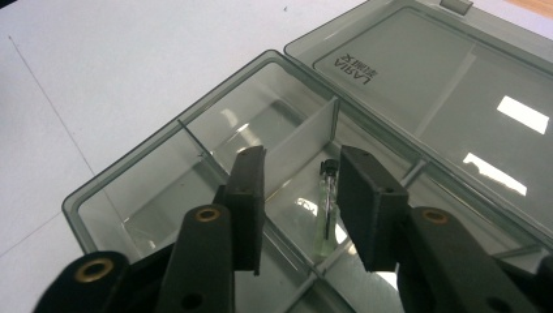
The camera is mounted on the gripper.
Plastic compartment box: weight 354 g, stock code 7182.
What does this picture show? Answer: Black gripper fingers reach over an open, see-through grey plastic box with compartments, one of which holds a small thin object with a dark top, on a white surface.
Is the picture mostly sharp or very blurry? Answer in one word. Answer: Sharp
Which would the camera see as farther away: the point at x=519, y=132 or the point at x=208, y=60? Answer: point at x=208, y=60
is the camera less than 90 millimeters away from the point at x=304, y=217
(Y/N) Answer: N.
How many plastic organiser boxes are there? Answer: Just one
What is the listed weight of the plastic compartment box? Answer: The box's listed weight is 354 g.
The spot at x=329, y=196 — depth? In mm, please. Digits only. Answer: 153
